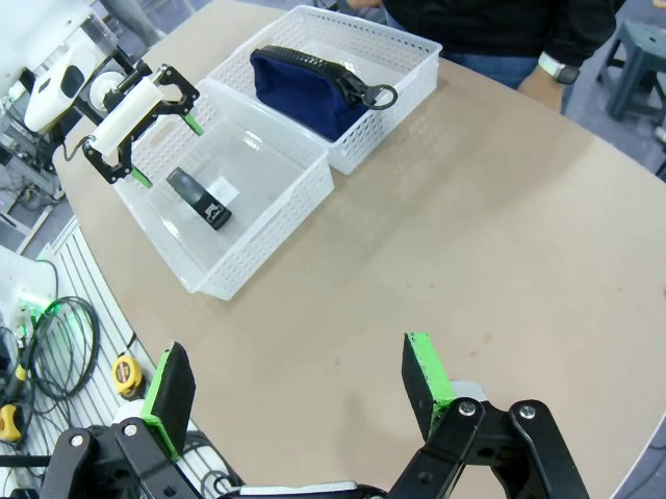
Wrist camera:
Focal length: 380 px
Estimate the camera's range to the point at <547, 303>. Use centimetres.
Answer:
34.3 cm
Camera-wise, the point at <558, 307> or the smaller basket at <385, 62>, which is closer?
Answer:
the point at <558, 307>
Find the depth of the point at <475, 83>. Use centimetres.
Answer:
47.0 cm
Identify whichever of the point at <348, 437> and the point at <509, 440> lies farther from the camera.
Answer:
the point at <348, 437>
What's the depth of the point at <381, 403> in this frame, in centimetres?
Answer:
36.1 cm
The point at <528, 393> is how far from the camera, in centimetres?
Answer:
32.3 cm
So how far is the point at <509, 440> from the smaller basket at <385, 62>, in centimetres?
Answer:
54.9 cm
